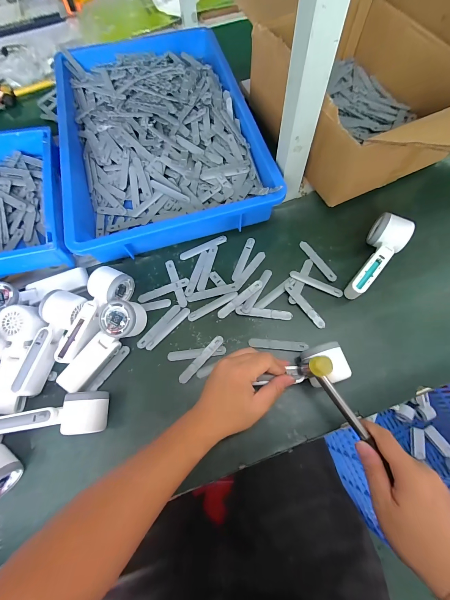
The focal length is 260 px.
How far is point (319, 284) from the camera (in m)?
0.47
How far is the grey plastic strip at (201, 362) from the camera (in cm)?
42.3
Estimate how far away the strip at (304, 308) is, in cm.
44.5
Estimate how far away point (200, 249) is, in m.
0.49
